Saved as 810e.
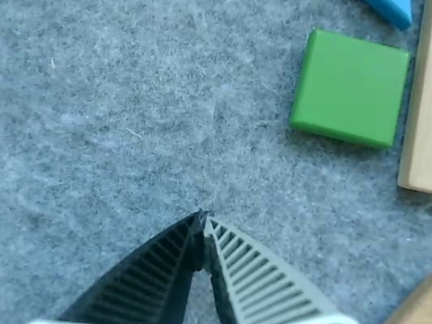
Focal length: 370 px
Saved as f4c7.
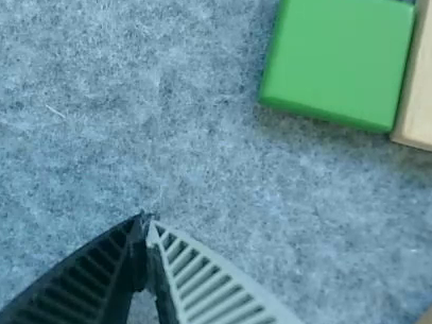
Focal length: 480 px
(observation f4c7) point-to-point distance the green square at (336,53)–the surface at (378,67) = 1.1 cm.
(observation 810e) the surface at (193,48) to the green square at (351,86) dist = 5.9 cm.
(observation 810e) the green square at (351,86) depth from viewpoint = 12.5 cm.
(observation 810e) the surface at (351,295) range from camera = 12.8 cm.
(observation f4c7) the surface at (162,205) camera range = 13.2 cm.
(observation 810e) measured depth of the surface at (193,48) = 13.8 cm.
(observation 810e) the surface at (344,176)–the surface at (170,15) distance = 8.8 cm.
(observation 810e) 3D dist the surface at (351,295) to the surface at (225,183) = 5.9 cm.
